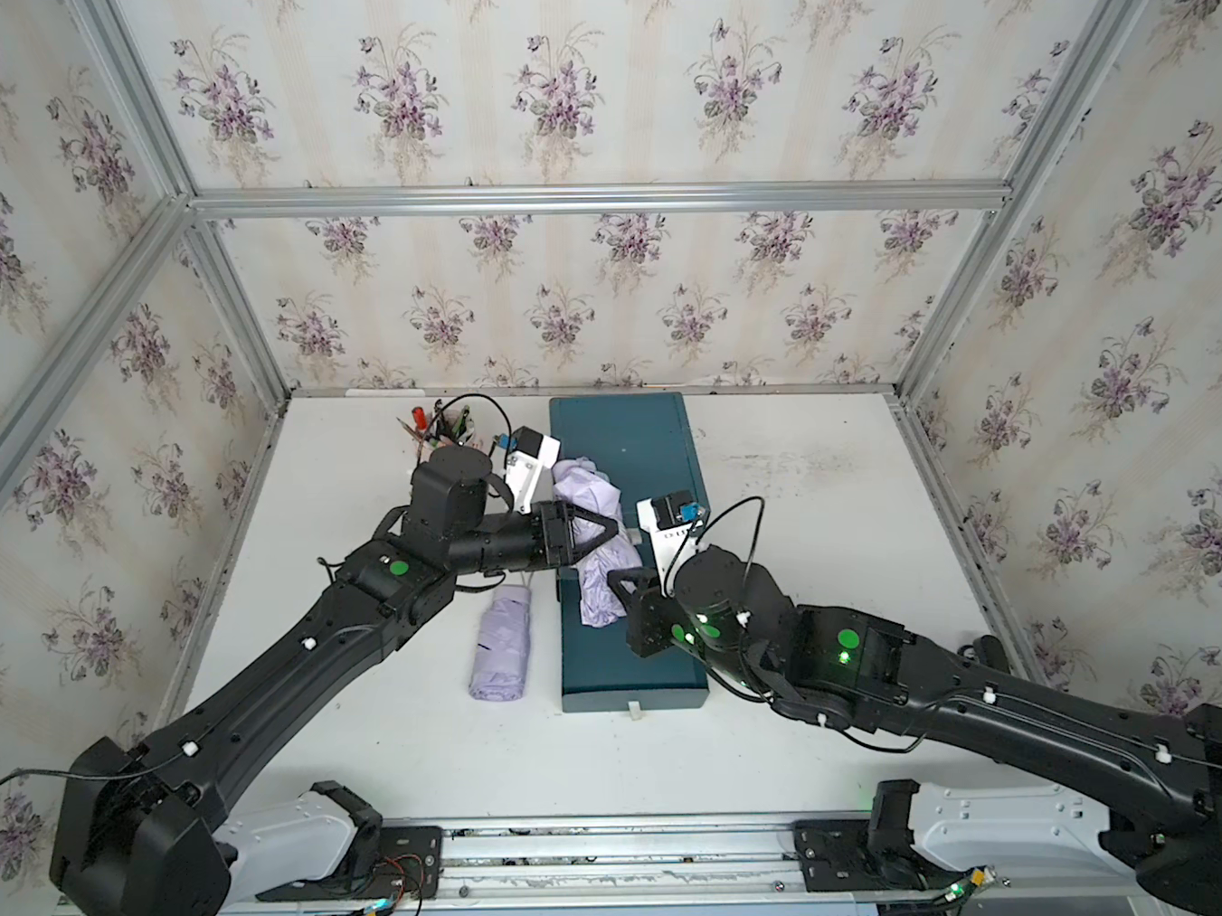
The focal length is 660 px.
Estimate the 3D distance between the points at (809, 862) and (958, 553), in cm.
53.9
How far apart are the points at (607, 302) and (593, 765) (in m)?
0.720
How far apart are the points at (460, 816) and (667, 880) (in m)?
0.248
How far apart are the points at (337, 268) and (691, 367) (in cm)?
64.6
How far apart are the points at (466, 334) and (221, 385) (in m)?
0.413
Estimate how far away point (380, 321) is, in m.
1.157
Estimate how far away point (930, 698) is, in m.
0.456
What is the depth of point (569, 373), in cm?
124.7
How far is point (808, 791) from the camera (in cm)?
82.3
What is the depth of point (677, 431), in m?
0.877
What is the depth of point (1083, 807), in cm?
50.5
